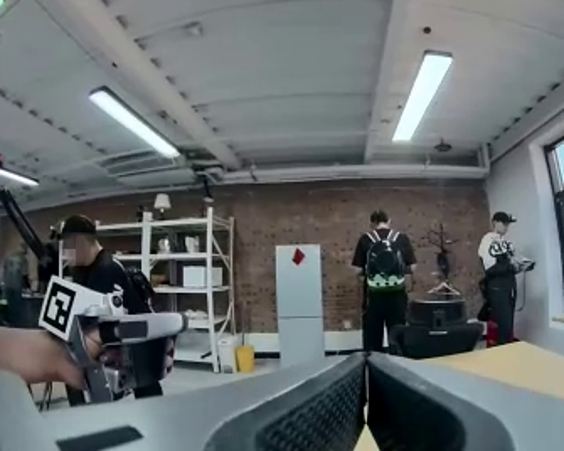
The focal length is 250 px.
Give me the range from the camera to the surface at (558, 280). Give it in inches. approximately 68.2 in
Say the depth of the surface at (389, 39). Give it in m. approximately 1.384 m
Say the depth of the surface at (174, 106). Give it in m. approximately 2.434 m
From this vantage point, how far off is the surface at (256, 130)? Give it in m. approximately 3.172 m
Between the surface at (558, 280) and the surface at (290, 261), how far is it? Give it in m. approximately 3.204 m
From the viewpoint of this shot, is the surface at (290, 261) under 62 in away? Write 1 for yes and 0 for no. 0
